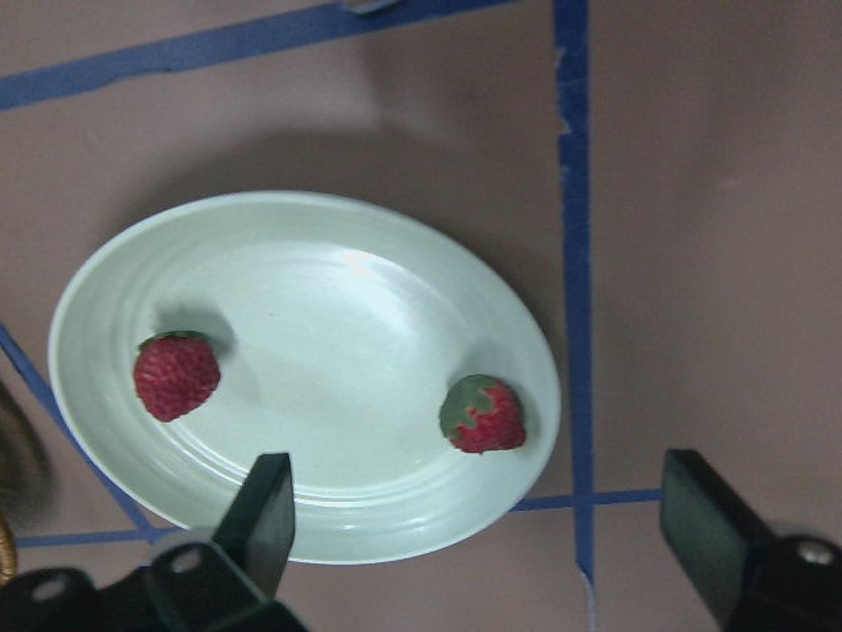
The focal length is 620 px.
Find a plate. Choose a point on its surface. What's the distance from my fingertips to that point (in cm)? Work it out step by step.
Where the fingertips would meet: at (475, 463), depth ≈ 15.9 cm
Plate: at (344, 315), depth ≈ 23.3 cm
Forward = object depth − fingertip depth = 23.3 − 15.9 = 7.4 cm
Right of the fingertips ≈ -4.5 cm
Down from the fingertips ≈ -3.8 cm
Distance = √(forward² + right² + down²) = √(7.4² + (-4.5)² + (-3.8)²) = 9.5 cm
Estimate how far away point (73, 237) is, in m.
0.23
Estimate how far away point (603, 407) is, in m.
0.27
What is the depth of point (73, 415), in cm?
24.6
